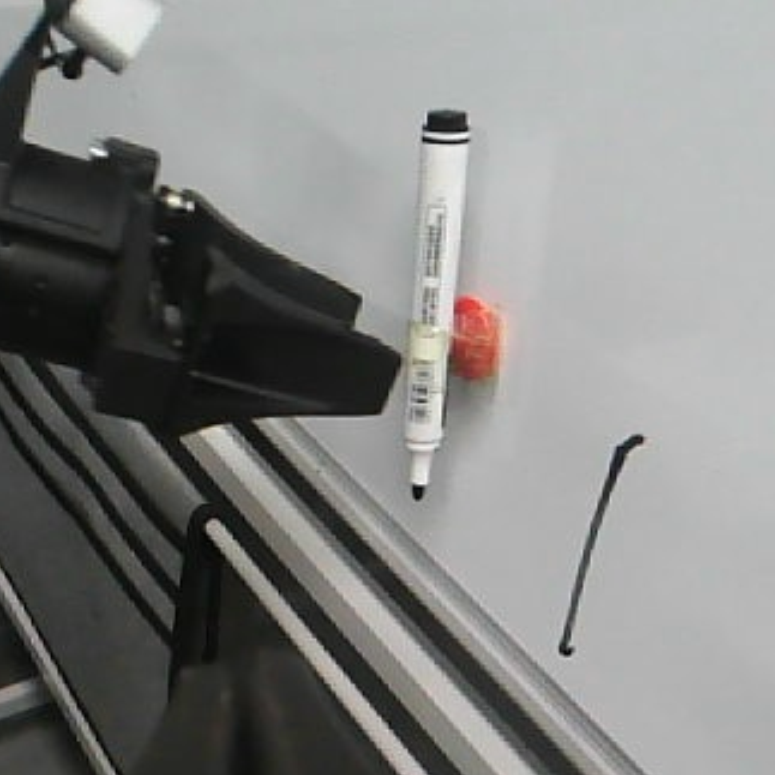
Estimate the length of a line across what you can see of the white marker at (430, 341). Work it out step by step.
Actual size: about 14.6 cm
Endpoints: (420, 498), (447, 110)
Apparent size = sqrt((447 - 420)^2 + (498 - 110)^2) = 389 px
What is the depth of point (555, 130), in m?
0.356
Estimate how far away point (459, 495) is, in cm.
43.5
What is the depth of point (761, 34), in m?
0.293
